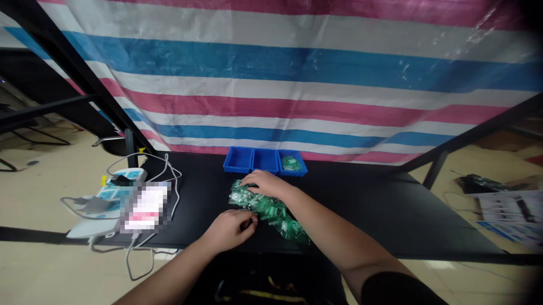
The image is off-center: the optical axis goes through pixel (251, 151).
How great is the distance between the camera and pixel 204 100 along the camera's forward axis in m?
0.361

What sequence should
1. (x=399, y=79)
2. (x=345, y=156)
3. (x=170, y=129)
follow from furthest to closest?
(x=345, y=156) → (x=170, y=129) → (x=399, y=79)

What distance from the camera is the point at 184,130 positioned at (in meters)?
0.474

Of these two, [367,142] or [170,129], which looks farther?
[367,142]

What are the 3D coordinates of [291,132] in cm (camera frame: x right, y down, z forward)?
(14.5, -9.3, 48.5)

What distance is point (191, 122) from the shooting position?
43.8 cm

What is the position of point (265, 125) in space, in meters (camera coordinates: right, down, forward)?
(0.049, -0.117, 0.450)

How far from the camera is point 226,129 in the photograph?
47.8 cm

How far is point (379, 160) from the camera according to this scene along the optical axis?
2.112ft

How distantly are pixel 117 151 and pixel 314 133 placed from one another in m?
1.009

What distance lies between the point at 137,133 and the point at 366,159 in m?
1.004

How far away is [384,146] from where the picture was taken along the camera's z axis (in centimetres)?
55.9

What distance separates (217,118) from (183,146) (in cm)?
26.7

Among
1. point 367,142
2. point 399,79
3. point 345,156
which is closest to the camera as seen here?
point 399,79

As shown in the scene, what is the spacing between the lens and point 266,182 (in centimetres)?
36.2

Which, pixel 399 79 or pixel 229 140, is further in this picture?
pixel 229 140

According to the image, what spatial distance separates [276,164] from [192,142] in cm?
35.0

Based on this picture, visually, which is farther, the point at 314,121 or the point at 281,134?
the point at 281,134

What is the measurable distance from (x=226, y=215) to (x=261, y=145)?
34.3 cm

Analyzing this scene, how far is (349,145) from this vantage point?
518mm

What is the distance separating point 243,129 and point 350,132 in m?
0.374

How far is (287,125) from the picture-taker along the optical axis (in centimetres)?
45.2

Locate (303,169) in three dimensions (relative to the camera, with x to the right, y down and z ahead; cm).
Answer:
(19.5, 8.6, 49.5)
